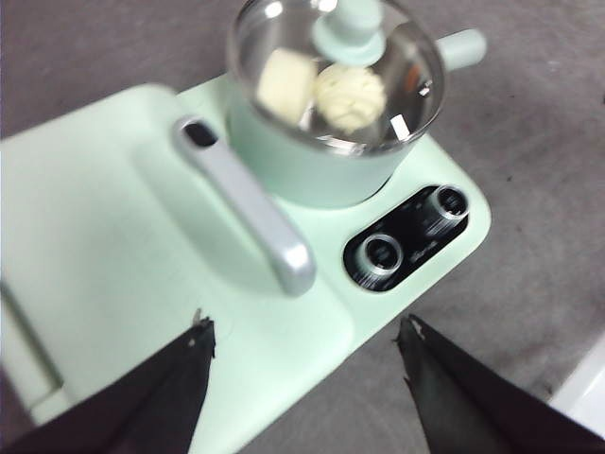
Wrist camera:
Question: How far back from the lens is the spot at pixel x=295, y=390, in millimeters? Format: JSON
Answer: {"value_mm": 263}

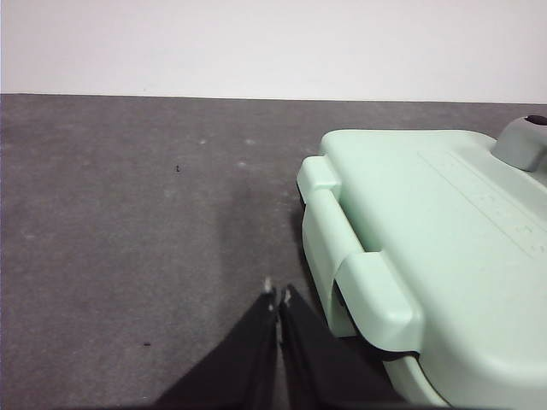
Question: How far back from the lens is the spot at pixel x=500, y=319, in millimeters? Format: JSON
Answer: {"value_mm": 165}

